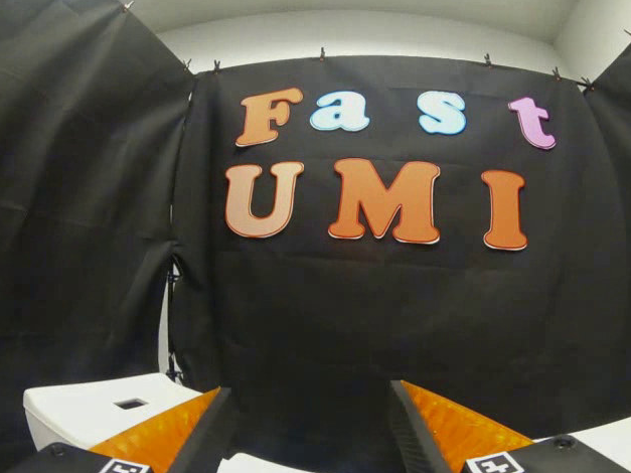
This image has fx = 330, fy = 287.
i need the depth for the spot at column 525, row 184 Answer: 1.08 meters
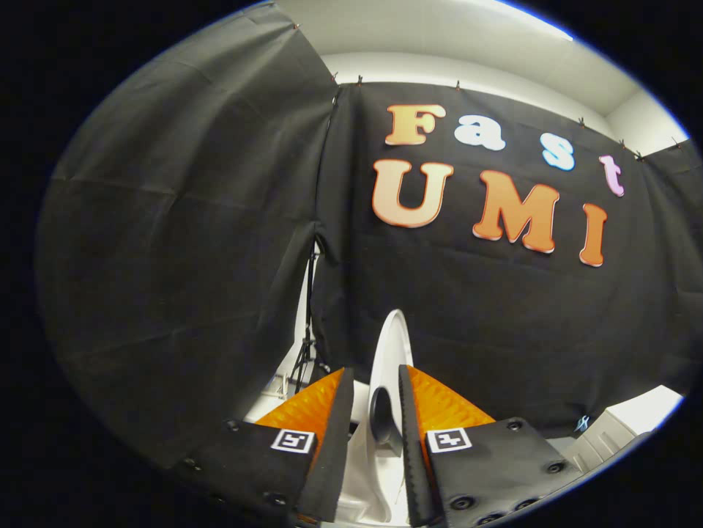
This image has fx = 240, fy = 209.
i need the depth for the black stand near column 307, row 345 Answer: 1.31 meters
